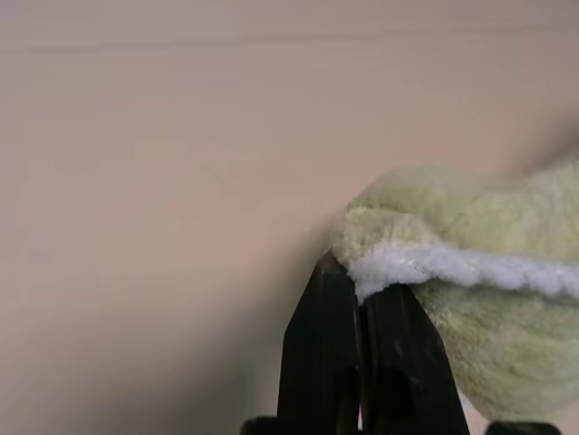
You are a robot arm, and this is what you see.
what depth is the point at (254, 268) at
I need it in cm. 22.1
what depth is the point at (365, 66) at
I need it in cm. 38.2
what depth is the point at (59, 302) at
I need it in cm. 19.0
what depth is the point at (394, 298) at
I need it in cm. 9.3
what depth is the point at (404, 95) at
I need it in cm. 36.4
what depth is the point at (449, 70) at
I need it in cm. 41.2
how far apart the point at (153, 9) and the point at (394, 298)
I need it in cm. 36.3
What's the distance from my viewpoint to the point at (153, 9)? I need it in cm. 36.8
